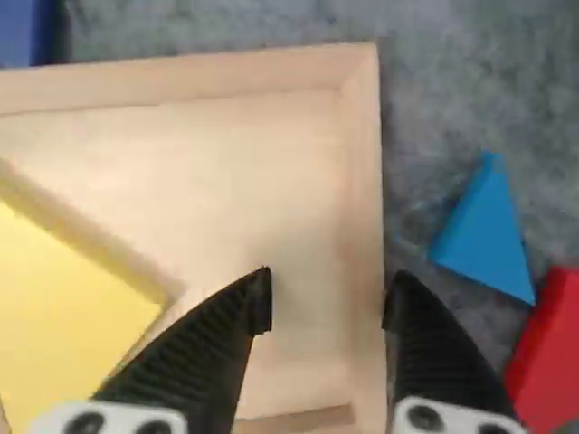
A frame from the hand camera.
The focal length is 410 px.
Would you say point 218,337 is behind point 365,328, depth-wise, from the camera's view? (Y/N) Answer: N
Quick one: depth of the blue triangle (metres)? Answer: 0.121 m
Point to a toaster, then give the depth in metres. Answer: There isn't a toaster in this view.
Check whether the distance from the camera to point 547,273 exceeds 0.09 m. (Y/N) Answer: Y
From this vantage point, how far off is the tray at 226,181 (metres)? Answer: 0.124 m
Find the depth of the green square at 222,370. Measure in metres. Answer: This photo doesn't show any green square.
